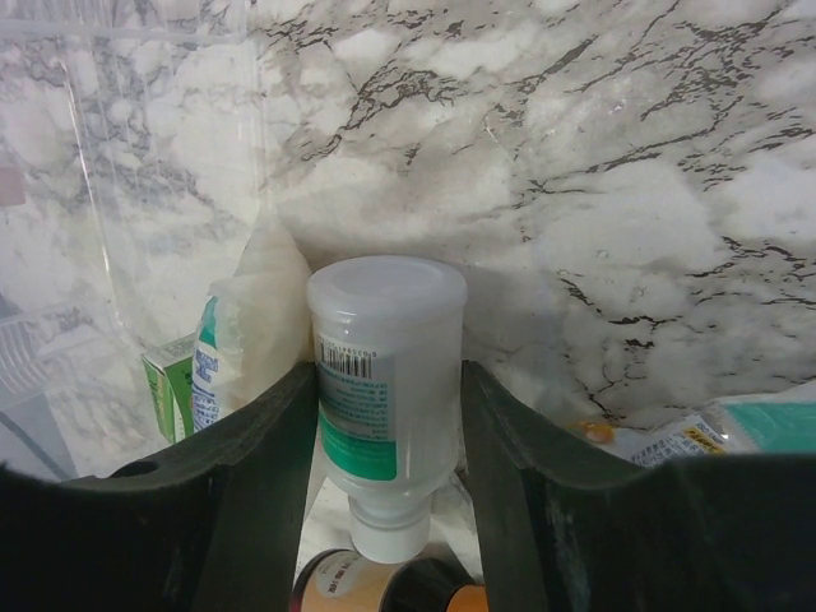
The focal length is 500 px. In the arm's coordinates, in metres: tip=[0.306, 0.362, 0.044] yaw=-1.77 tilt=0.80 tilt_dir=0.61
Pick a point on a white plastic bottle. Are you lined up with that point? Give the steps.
White plastic bottle: pixel (386, 381)
Where the gripper would land, going straight down: (390, 374)
Gap right in the picture ≈ 0.008 m
Gap up in the picture ≈ 0.006 m
Picture right, in the arm's axes = (cos(yaw), sin(yaw)) = (cos(-1.77), sin(-1.77)) = (-0.198, -0.980)
Picture up, in the arm's axes = (-sin(yaw), cos(yaw)) = (0.980, -0.198)
Move = gap right × picture right + gap up × picture up = 0.008 × (-0.198, -0.980) + 0.006 × (0.980, -0.198) = (0.004, -0.009) m
New position = tip + move = (0.306, 0.362) + (0.004, -0.009) = (0.310, 0.353) m
Distance to move = √(0.004² + (-0.009)²) = 0.010 m
Lined up (within 0.02 m)? 0.010 < 0.02, so yes
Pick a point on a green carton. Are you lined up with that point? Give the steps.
Green carton: pixel (166, 381)
Where the gripper would land, going straight down: (390, 374)
Gap right in the picture ≈ -0.072 m
Gap up in the picture ≈ -0.011 m
Picture right, in the arm's axes = (cos(yaw), sin(yaw)) = (cos(-1.77), sin(-1.77)) = (-0.198, -0.980)
Picture up, in the arm's axes = (-sin(yaw), cos(yaw)) = (0.980, -0.198)
Move = gap right × picture right + gap up × picture up = -0.072 × (-0.198, -0.980) + (-0.011) × (0.980, -0.198) = (0.003, 0.073) m
New position = tip + move = (0.306, 0.362) + (0.003, 0.073) = (0.309, 0.435) m
Distance to move = √(0.003² + 0.073²) = 0.073 m
Lined up (within 0.02 m)? 0.073 ≥ 0.02, so no
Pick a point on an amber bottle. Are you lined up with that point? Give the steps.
Amber bottle: pixel (370, 589)
Where the gripper would land, going straight down: (390, 374)
Gap right in the picture ≈ -0.014 m
Gap up in the picture ≈ -0.097 m
Picture right, in the arm's axes = (cos(yaw), sin(yaw)) = (cos(-1.77), sin(-1.77)) = (-0.198, -0.980)
Picture up, in the arm's axes = (-sin(yaw), cos(yaw)) = (0.980, -0.198)
Move = gap right × picture right + gap up × picture up = -0.014 × (-0.198, -0.980) + (-0.097) × (0.980, -0.198) = (-0.092, 0.033) m
New position = tip + move = (0.306, 0.362) + (-0.092, 0.033) = (0.214, 0.395) m
Distance to move = √((-0.092)² + 0.033²) = 0.098 m
Lined up (within 0.02 m)? 0.098 ≥ 0.02, so no
